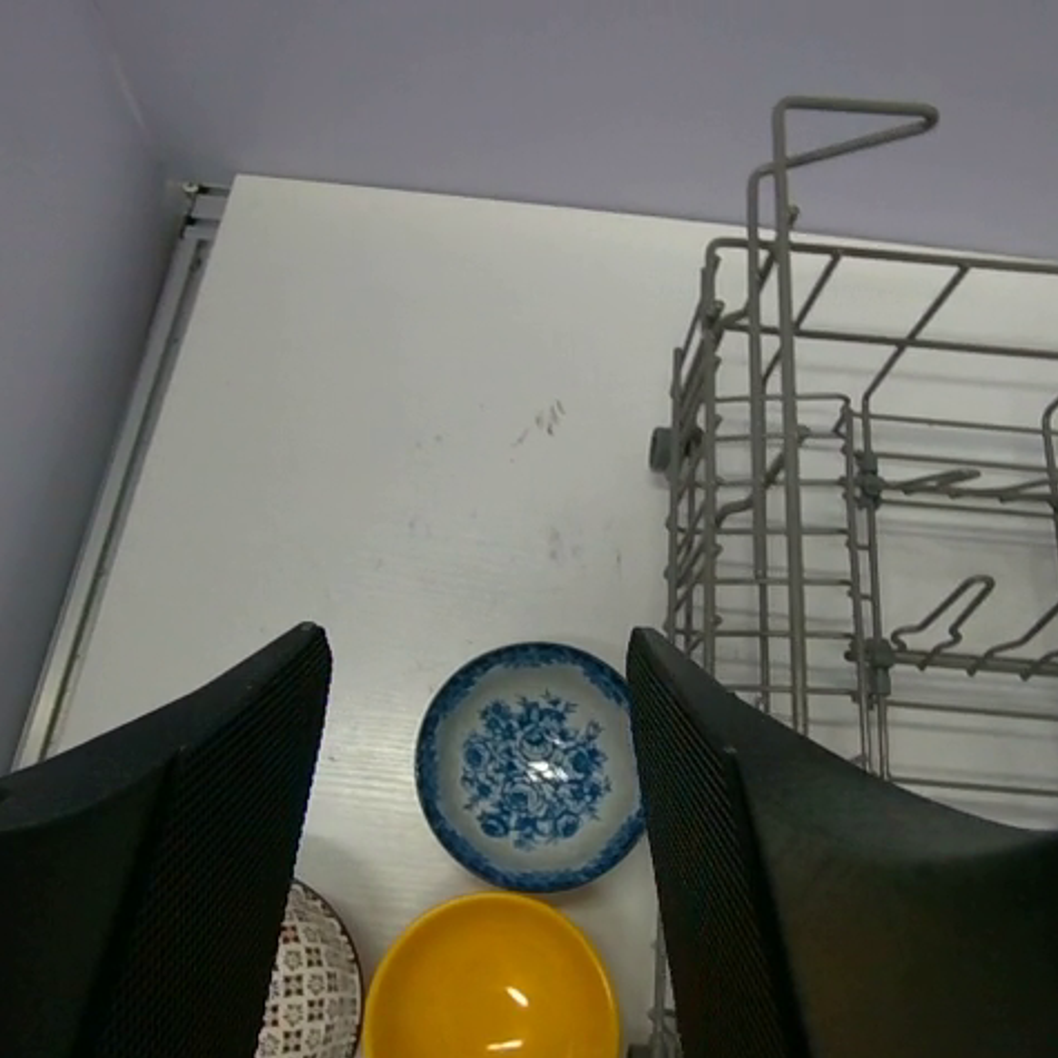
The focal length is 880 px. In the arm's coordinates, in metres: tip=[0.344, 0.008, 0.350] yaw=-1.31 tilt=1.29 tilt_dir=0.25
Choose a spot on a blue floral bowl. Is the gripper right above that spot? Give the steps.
Blue floral bowl: pixel (524, 762)
Going straight down, the gripper lands at: (482, 827)
Error right in the image ≈ 0.022 m
Error up in the image ≈ 0.035 m
Image right, in the arm's axes = (cos(yaw), sin(yaw)) = (cos(-1.31), sin(-1.31)) = (0.258, -0.966)
Image up, in the arm's axes = (-sin(yaw), cos(yaw)) = (0.966, 0.258)
Move = error right × image right + error up × image up = 0.022 × (0.258, -0.966) + 0.035 × (0.966, 0.258) = (0.039, -0.012) m
Goal = tip + move = (0.344, 0.008) + (0.039, -0.012) = (0.383, -0.004) m
Length of the move = √(0.039² + (-0.012)²) = 0.041 m
Lined up (within 0.02 m)? 0.041 ≥ 0.02, so no
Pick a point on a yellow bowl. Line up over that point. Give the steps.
Yellow bowl: pixel (491, 981)
Going straight down, the gripper lands at: (482, 827)
Error right in the image ≈ 0.006 m
Error up in the image ≈ -0.071 m
Image right, in the arm's axes = (cos(yaw), sin(yaw)) = (cos(-1.31), sin(-1.31)) = (0.258, -0.966)
Image up, in the arm's axes = (-sin(yaw), cos(yaw)) = (0.966, 0.258)
Move = error right × image right + error up × image up = 0.006 × (0.258, -0.966) + (-0.071) × (0.966, 0.258) = (-0.067, -0.024) m
Goal = tip + move = (0.344, 0.008) + (-0.067, -0.024) = (0.277, -0.016) m
Length of the move = √((-0.067)² + (-0.024)²) = 0.071 m
Already lined up (within 0.02 m)? 0.071 ≥ 0.02, so no
